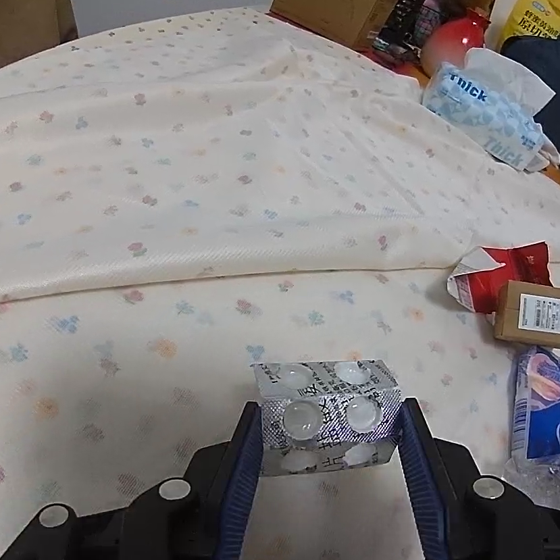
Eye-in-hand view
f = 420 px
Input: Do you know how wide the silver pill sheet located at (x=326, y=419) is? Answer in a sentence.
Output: It measures about 4.0 cm.
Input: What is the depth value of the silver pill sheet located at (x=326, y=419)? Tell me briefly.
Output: Maybe 11.2 cm.
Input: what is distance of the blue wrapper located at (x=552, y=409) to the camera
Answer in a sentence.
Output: That's 19.3 cm.
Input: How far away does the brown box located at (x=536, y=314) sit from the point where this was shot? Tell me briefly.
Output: Depth: 20.7 cm.
